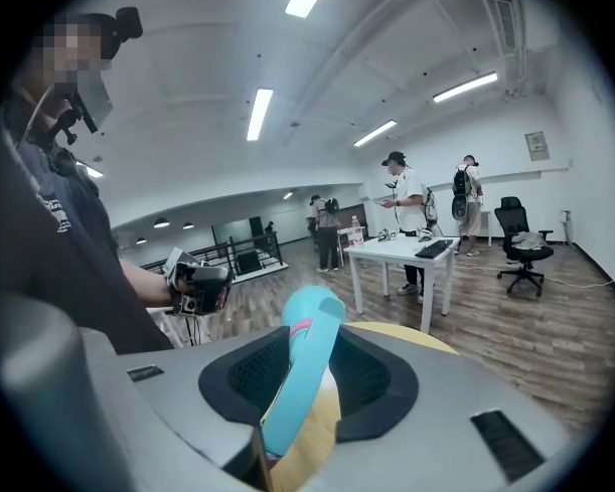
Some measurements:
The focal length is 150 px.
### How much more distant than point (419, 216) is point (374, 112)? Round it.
5 feet.

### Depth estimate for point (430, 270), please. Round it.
3 feet.

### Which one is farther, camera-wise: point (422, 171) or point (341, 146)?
Point (341, 146).

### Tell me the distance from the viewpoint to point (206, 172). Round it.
11 feet.

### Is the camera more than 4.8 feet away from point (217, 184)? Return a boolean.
True

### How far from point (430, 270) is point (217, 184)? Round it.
15 feet.

